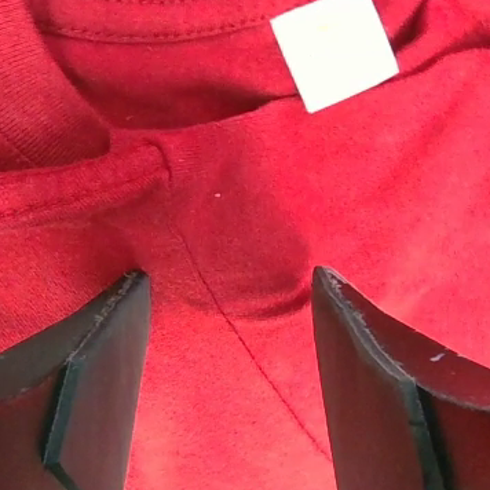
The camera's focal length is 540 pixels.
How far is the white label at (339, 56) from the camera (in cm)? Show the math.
Physical size ≈ 2.6 cm
Endpoints: (316, 0), (355, 94)
Apparent size = sqrt((355 - 316)^2 + (94 - 0)^2) = 102 px
Depth = focal length * physical size / apparent size = 540 * 2.6 / 102 = 13.8 cm
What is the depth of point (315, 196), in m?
0.146
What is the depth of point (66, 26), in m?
0.117
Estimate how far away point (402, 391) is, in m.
0.070
